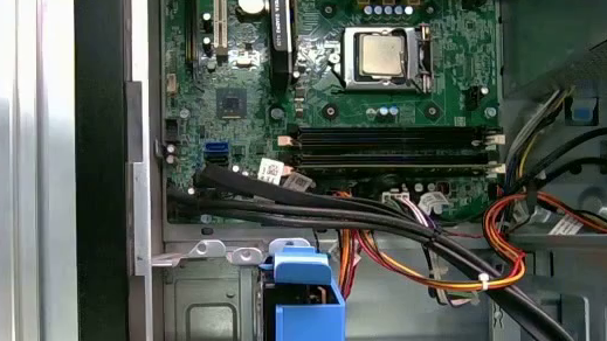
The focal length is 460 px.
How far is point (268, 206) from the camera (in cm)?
26.4
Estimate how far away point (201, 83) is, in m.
0.33
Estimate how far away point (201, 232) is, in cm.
33.8
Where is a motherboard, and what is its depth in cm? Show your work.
Position in the image: (339, 68)
Endpoints: (164, 84), (497, 84)
Span in the image = 497 - 164 = 333 px
True span: about 24.3 cm
Depth = focal length * true span / span in the image = 460 * 24.3 / 333 = 33.6 cm
